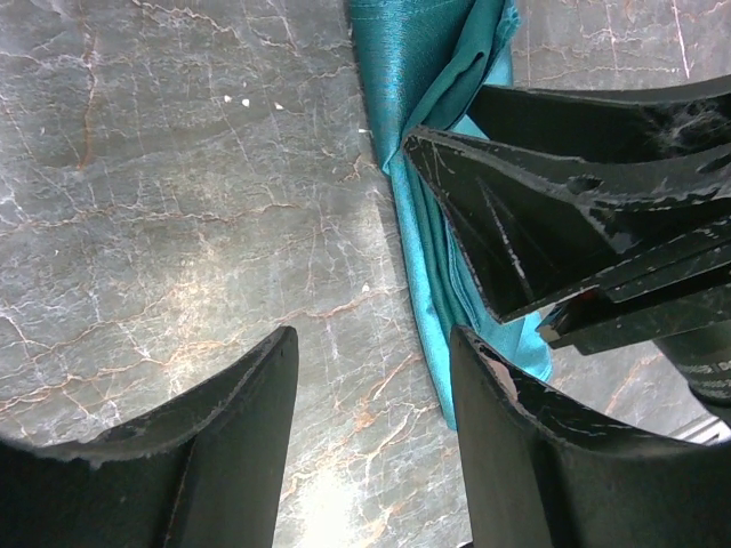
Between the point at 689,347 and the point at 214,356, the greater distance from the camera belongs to the point at 214,356.
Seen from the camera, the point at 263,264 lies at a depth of 212 millimeters.
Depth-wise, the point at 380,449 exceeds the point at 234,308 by 77 millimeters.
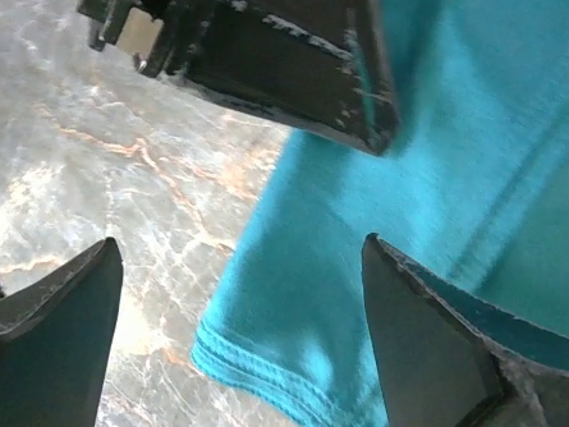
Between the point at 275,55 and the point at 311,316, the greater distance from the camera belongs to the point at 311,316.
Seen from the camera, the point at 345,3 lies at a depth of 143 millimeters.
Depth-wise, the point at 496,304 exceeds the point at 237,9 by 51 millimeters.
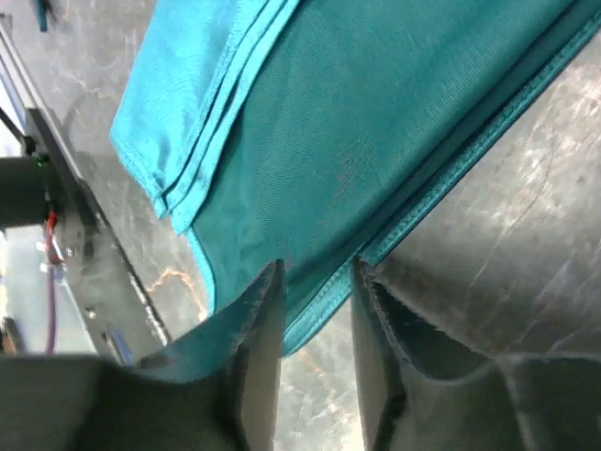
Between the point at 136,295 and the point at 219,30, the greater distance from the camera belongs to the point at 136,295.
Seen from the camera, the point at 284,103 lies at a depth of 169 millimeters.
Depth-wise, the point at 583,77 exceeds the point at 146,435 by 54 millimeters.
